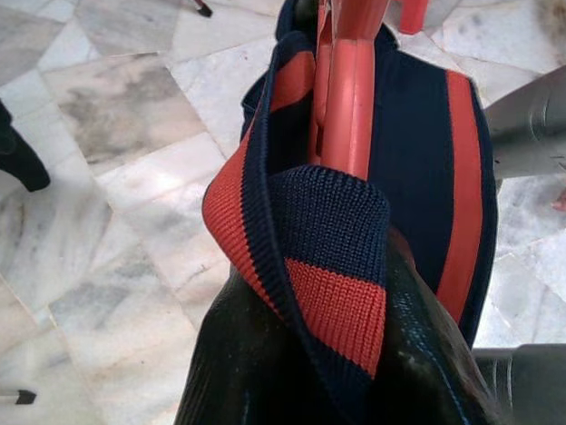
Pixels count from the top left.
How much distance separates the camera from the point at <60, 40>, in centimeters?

about 101.8 cm

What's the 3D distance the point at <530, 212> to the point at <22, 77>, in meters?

about 1.340 m

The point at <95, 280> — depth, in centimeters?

about 85.0 cm

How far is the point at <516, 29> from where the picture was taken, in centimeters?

about 97.0 cm

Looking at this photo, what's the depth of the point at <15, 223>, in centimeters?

about 89.7 cm

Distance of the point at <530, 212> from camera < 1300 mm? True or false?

true

